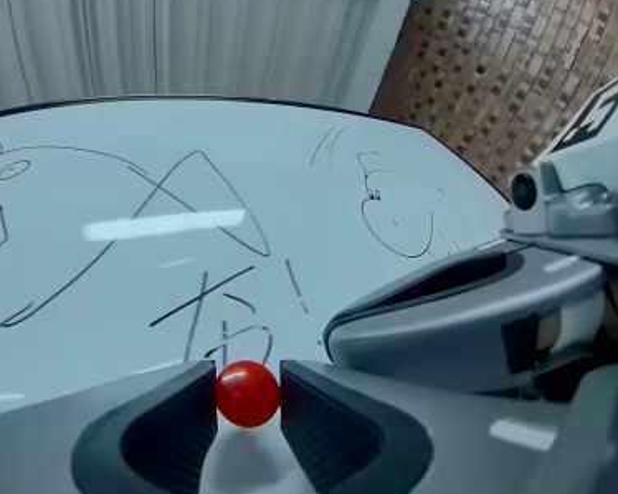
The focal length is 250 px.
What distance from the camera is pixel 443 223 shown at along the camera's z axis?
35.6 cm

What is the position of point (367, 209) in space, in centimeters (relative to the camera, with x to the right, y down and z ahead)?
(6.8, -4.3, 29.4)

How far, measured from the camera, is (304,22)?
1.325m

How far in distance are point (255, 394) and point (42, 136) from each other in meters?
0.342

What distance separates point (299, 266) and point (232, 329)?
0.246 ft

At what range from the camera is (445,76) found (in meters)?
1.224

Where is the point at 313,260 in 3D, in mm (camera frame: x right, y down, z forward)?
(4, 11, 205)

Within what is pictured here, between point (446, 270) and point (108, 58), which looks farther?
point (108, 58)

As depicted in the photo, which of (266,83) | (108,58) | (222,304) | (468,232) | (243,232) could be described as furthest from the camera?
(266,83)

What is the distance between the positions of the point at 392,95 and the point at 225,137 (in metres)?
1.632

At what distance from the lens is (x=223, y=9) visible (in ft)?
3.299

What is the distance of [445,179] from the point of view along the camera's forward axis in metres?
0.509

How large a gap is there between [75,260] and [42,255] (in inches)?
1.04

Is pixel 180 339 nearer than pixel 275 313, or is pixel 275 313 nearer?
pixel 180 339

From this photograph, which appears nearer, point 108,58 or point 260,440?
point 260,440

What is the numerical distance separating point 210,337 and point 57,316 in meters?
0.093

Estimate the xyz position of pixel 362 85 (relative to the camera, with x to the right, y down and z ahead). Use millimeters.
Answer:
(432, -1141, 1634)

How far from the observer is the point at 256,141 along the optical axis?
0.306 meters

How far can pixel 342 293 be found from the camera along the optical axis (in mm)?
196

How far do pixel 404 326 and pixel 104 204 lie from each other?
213 mm

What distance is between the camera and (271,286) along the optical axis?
173 millimetres

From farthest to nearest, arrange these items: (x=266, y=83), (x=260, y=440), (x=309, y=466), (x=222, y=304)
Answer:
(x=266, y=83) → (x=222, y=304) → (x=260, y=440) → (x=309, y=466)

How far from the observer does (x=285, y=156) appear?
305 millimetres
